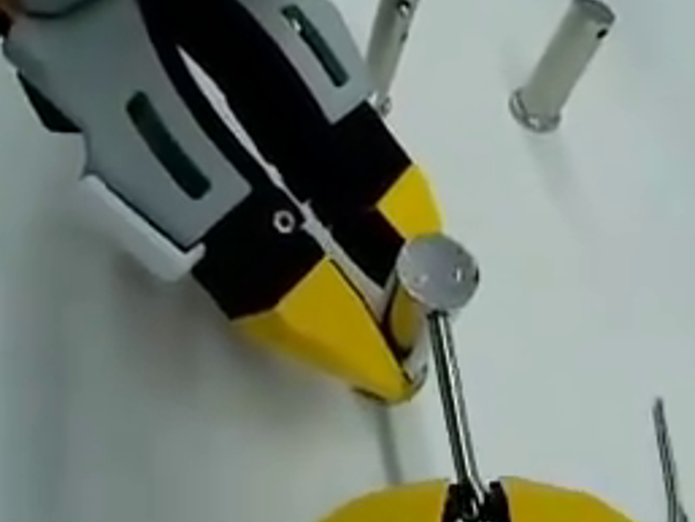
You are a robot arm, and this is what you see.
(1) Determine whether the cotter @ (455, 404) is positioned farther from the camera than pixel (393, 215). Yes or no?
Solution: No
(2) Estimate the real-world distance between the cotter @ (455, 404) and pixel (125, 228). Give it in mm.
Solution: 83 millimetres
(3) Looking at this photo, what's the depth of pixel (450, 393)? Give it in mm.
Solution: 127 millimetres
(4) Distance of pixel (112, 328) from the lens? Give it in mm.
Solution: 175 millimetres
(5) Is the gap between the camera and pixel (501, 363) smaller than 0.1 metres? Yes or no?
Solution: No
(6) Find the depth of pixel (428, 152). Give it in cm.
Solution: 23 centimetres
